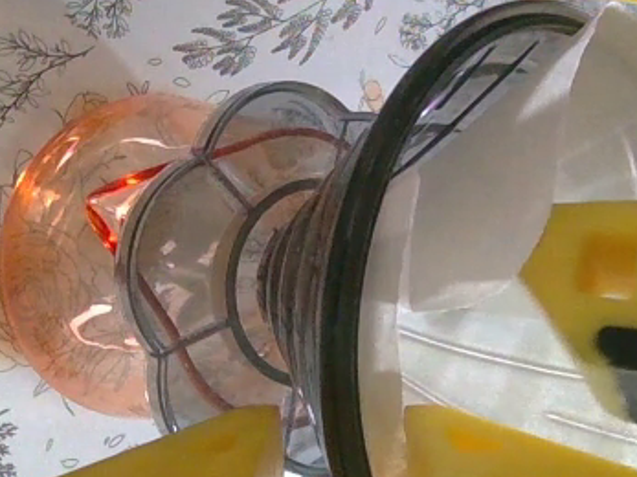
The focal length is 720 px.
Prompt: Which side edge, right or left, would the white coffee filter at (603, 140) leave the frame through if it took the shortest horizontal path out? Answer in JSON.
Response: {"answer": "right"}

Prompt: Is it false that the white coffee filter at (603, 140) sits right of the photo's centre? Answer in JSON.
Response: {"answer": "no"}

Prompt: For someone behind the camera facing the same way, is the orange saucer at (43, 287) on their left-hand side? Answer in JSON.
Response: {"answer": "yes"}

